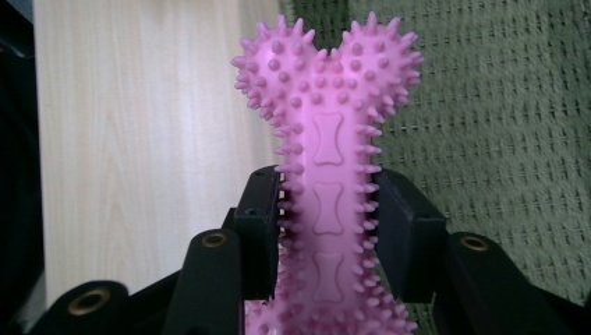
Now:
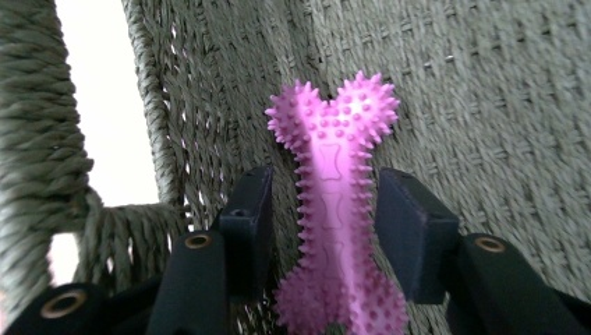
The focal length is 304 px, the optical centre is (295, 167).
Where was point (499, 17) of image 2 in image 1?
[465, 107]
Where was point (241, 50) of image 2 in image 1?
hidden
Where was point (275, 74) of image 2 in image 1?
hidden
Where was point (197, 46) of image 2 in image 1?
hidden
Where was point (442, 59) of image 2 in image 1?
[434, 124]
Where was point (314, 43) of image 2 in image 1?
hidden
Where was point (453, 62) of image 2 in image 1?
[440, 126]
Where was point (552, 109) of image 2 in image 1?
[487, 160]
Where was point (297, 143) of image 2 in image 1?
moved
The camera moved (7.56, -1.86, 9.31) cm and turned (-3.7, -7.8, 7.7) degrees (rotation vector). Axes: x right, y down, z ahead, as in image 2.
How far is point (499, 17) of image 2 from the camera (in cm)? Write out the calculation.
Same point in image 1: (465, 107)
Lens distortion: small
Without the rotation = (465, 107) rotated by (3.7, 7.8, -7.7) degrees = (516, 52)
Disparity in y = 52 − 17 = 35 px
Pixels from centre = 52 − 167 = -115 px
Depth = (focal length × move down − pixels from centre × move ahead) ÷ disparity = (304 × (-1.86) − (-115) × 9.31) ÷ 35 = (-565.44 − (-1070.65)) ÷ 35 = 505.21 ÷ 35 = 14.4 cm
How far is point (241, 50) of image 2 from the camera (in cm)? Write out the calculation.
Same point in image 1: hidden, so can't triangulate
Depth ≈ 16.6 cm
